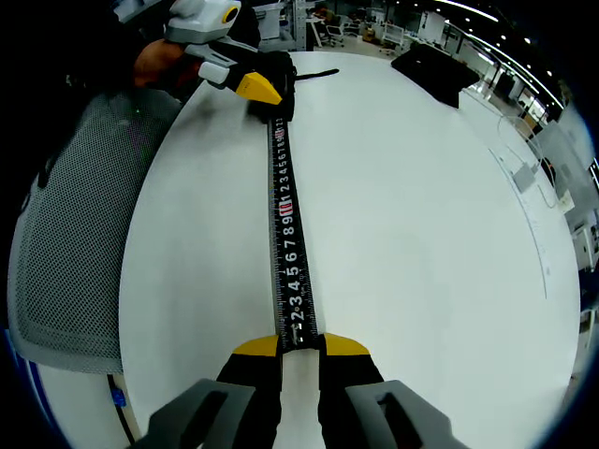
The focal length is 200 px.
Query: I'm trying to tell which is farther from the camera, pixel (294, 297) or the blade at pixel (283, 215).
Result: the blade at pixel (283, 215)
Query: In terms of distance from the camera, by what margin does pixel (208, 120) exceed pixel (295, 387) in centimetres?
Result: roughly 12.1 cm
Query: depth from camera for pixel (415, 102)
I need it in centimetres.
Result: roughly 24.4 cm
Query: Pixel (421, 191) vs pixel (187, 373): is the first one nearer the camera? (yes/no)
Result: no
